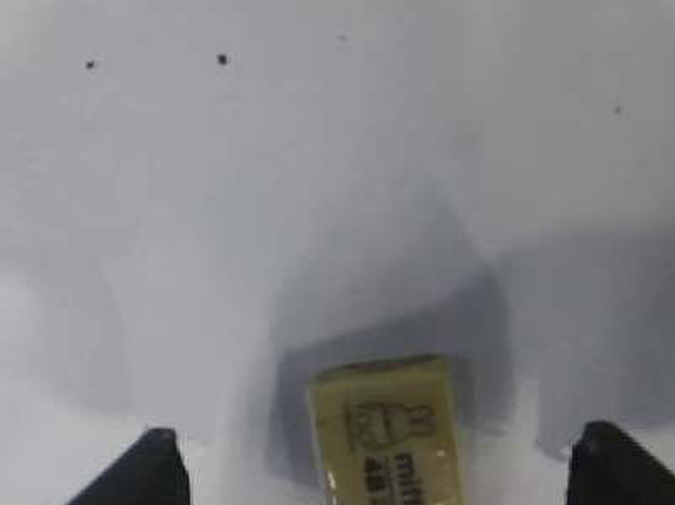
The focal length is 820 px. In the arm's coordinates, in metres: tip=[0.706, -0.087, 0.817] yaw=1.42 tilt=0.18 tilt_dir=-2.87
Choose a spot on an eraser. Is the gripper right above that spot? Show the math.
Eraser: at (393, 465)
Going straight down, the gripper lands at: (373, 444)
Error right in the image: about 0.003 m
Error up in the image: about -0.003 m
Image right, in the arm's axes = (cos(yaw), sin(yaw)) = (cos(1.42), sin(1.42)) = (0.150, 0.989)
Image up, in the arm's axes = (-sin(yaw), cos(yaw)) = (-0.989, 0.150)
Move = error right * image right + error up * image up = 0.003 * (0.150, 0.989) + (-0.003) * (-0.989, 0.150) = (0.003, 0.003) m
Goal = tip + move = (0.706, -0.087) + (0.003, 0.003) = (0.709, -0.084) m
Distance to move = sqrt(0.003^2 + 0.003^2) = 0.004 m
Lined up (within 0.02 m)? 0.004 < 0.02, so yes
